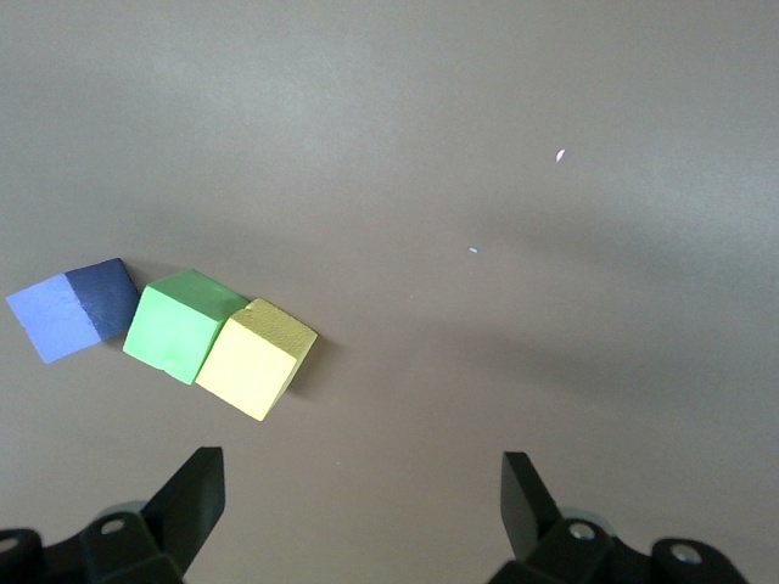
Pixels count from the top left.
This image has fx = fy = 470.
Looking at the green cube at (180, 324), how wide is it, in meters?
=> 0.061
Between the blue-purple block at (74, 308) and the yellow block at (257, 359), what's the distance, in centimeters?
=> 14.8
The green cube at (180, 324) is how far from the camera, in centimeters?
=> 34.8
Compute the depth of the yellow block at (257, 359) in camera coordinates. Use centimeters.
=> 34.8
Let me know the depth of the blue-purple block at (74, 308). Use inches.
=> 14.0
